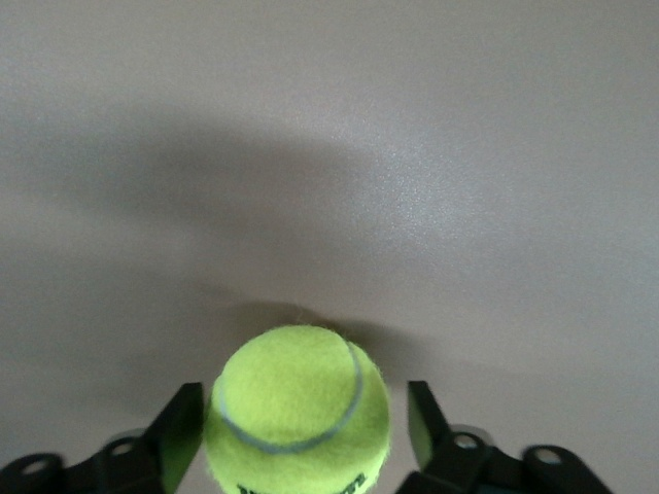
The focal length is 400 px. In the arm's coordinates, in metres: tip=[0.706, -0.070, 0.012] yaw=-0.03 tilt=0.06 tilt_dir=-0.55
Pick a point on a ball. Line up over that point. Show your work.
Ball: pixel (300, 433)
Where the gripper would land: (305, 393)
Error right in the picture ≈ -0.001 m
Error up in the picture ≈ 0.011 m, ignoring height (the point only appears below the landing spot because of the viewpoint)
Picture right, in the arm's axes = (cos(yaw), sin(yaw)) = (cos(-0.03), sin(-0.03)) = (1.000, -0.030)
Picture up, in the arm's axes = (-sin(yaw), cos(yaw)) = (0.030, 1.000)
Move = error right * picture right + error up * picture up = -0.001 * (1.000, -0.030) + 0.011 * (0.030, 1.000) = (-0.001, 0.011) m
Target = tip + move = (0.706, -0.070) + (-0.001, 0.011) = (0.705, -0.059) m
Length of the move = sqrt((-0.001)^2 + 0.011^2) = 0.011 m
Lined up before the move (within 0.02 m)? 0.011 < 0.02, so yes
